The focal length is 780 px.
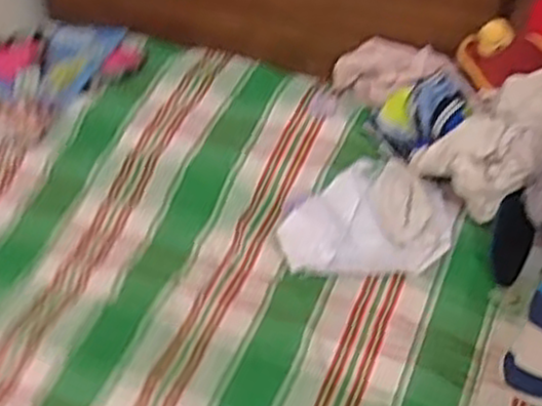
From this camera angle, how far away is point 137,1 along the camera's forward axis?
4.243 ft

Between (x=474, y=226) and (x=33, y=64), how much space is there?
2.545ft

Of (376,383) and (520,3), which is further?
(520,3)

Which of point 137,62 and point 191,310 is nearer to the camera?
point 191,310

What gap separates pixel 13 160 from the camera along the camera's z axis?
3.988 ft

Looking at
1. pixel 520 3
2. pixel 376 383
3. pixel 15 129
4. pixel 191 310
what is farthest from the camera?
pixel 15 129

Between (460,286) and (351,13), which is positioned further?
(351,13)

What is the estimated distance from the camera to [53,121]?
124.8 centimetres

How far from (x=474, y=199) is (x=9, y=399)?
1.985ft

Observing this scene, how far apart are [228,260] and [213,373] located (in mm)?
163

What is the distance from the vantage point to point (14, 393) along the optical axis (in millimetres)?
967

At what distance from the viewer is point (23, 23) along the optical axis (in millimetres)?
1348

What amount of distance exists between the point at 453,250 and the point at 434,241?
0.106 feet

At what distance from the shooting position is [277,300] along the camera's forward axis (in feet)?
3.184

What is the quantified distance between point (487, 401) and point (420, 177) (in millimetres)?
303

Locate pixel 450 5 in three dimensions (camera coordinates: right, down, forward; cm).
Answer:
(25.4, -27.9, 109.1)

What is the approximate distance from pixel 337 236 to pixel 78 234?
0.362 m

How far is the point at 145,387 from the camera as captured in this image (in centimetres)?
93.9

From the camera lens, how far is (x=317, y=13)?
3.855 ft

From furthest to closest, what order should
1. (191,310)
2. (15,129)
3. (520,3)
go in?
(15,129)
(520,3)
(191,310)

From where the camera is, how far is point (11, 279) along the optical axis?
108.2 centimetres

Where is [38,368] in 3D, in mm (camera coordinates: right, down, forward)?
(-277, 201, 981)

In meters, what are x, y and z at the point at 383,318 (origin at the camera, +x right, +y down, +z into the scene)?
(0.136, 0.140, 0.932)
